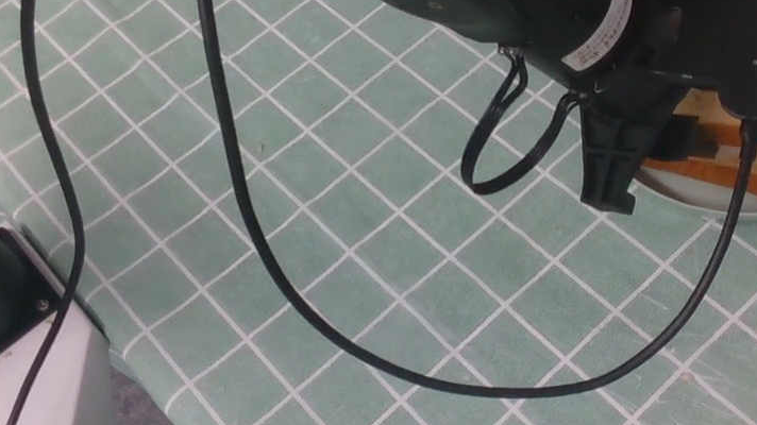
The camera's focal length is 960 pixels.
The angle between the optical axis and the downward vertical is 36°.
